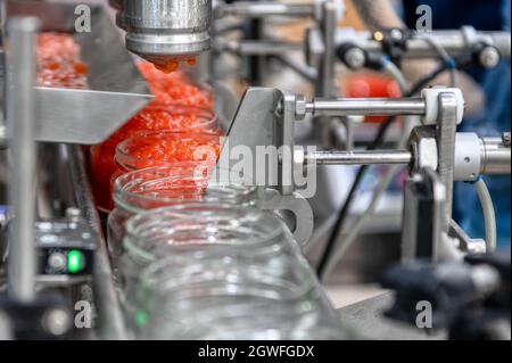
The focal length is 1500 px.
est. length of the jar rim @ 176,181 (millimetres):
82
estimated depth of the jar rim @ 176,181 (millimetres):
869
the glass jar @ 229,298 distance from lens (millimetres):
740
